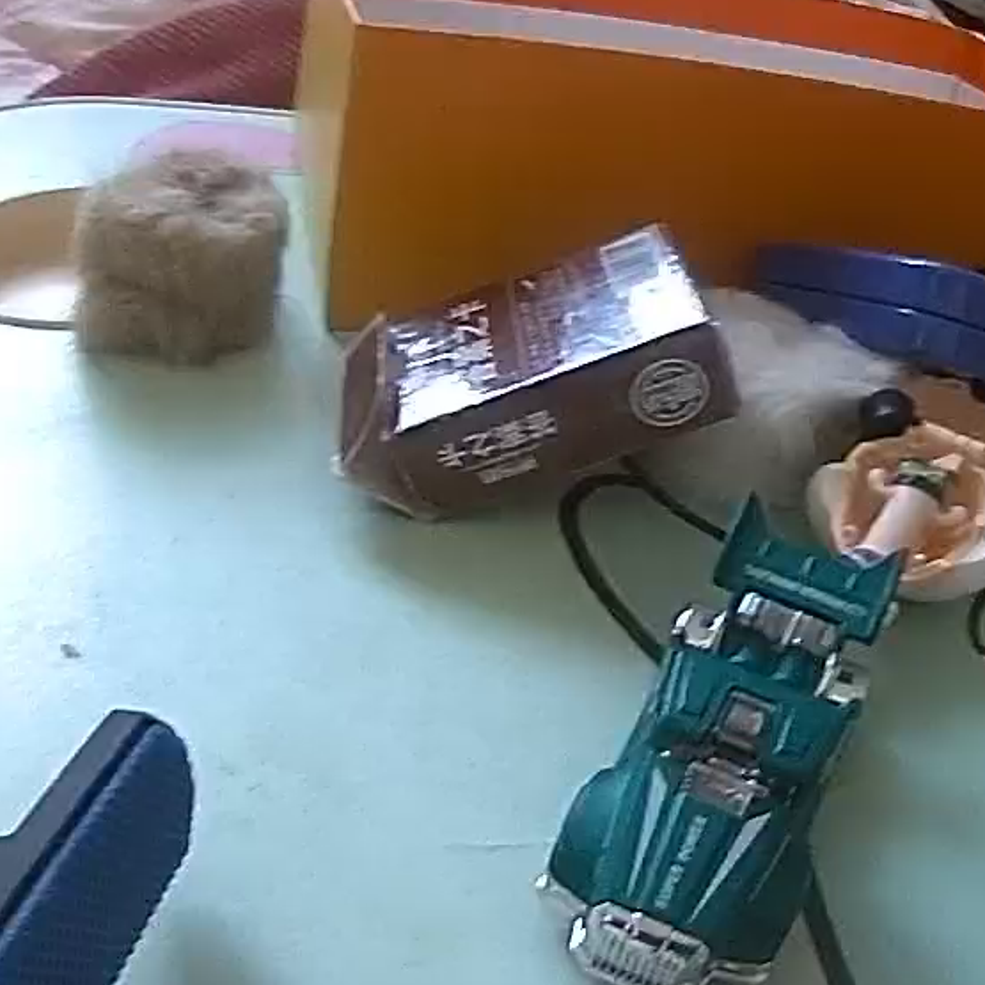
Which one is closer up, the open orange box at x=733, y=167 or the blue tin at x=929, y=327?
[a] the open orange box
[b] the blue tin
[b] the blue tin
How far away from the viewer does the furry brown puff at x=174, y=265 sit?
[a] 7.6 in
[b] 12.9 in
[a] 7.6 in
Which would the camera see as farther away: the green toy car at x=724, y=788 or the small doll at x=920, y=496?
[a] the small doll
[b] the green toy car
[a] the small doll
Along whichever side is longest, how long is the brown carton at x=538, y=398?
[a] 4.6 in
[b] 8.2 in
[c] 2.5 in
[c] 2.5 in
